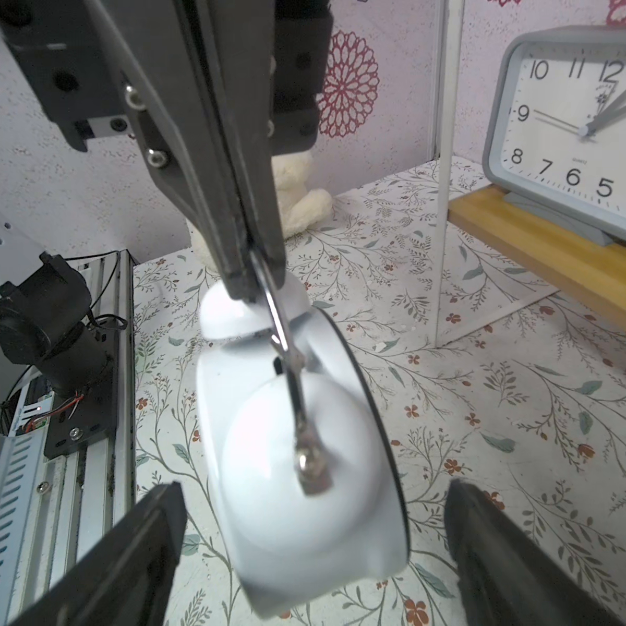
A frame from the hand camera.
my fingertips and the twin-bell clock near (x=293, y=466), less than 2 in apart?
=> Yes
